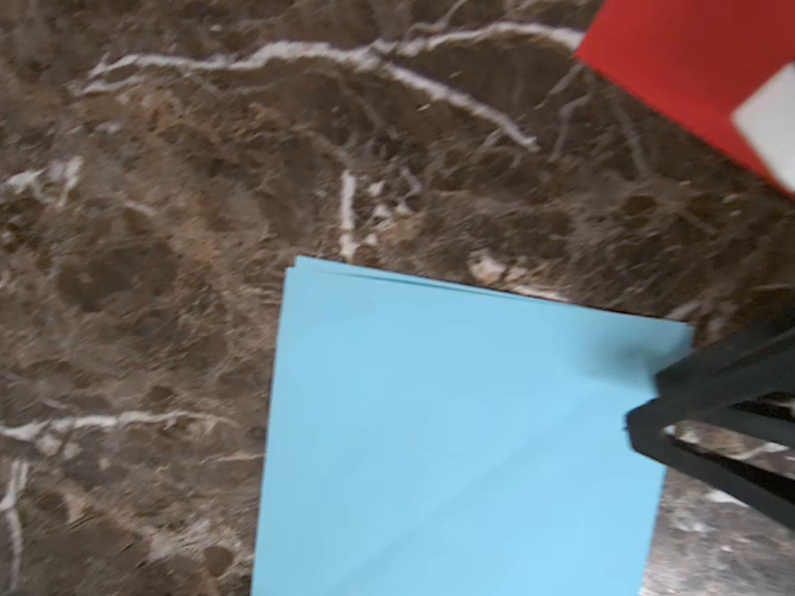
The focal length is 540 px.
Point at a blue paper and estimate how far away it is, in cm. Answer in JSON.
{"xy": [459, 497], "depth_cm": 26.0}
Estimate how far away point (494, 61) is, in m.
0.247
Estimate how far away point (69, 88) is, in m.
0.276
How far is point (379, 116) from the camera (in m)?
0.255
